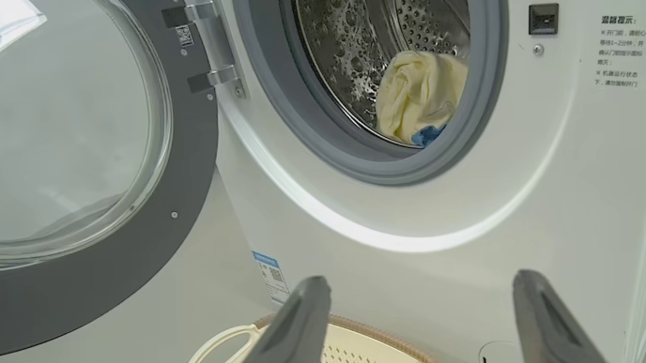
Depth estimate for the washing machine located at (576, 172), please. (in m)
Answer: 0.326 m.
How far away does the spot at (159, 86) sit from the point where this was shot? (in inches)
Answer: 21.6 in.
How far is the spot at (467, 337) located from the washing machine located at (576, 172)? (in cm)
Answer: 26.0 cm.
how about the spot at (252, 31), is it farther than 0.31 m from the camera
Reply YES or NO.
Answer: YES.
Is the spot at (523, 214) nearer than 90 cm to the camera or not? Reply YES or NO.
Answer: YES.
